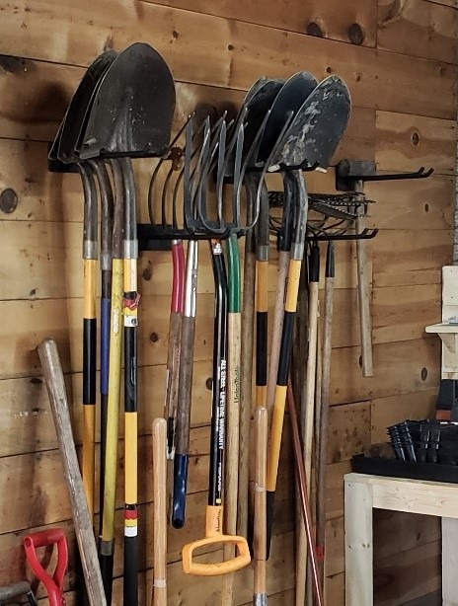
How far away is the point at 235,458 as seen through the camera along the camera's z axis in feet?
7.04

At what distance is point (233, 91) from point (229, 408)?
69 centimetres

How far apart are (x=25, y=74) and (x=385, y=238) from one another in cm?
116

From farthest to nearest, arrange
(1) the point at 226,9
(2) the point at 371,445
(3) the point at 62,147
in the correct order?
(2) the point at 371,445, (1) the point at 226,9, (3) the point at 62,147

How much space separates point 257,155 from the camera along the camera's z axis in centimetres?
214

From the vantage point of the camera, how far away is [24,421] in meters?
1.93

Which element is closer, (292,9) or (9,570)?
(9,570)

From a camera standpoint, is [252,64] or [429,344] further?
[429,344]

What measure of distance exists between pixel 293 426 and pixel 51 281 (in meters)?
0.71

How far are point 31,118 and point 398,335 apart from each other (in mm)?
1260

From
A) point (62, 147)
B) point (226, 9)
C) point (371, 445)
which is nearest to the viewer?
point (62, 147)

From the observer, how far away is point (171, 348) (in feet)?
6.89

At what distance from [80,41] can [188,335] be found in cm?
60

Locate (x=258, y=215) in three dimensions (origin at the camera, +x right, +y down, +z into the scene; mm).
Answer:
(60, -181, 2164)

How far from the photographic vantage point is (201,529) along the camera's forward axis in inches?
89.3

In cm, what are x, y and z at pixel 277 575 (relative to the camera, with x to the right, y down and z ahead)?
(12, 64, 246)

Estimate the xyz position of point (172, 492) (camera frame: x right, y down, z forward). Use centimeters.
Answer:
(-12, 39, 214)

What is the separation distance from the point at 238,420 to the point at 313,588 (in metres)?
0.53

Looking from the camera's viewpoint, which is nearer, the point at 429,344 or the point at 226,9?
the point at 226,9

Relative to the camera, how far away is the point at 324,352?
2451 mm

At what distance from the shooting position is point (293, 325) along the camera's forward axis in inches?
89.0

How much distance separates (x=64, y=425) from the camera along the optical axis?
1.86 m

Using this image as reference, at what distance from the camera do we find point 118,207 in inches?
75.7
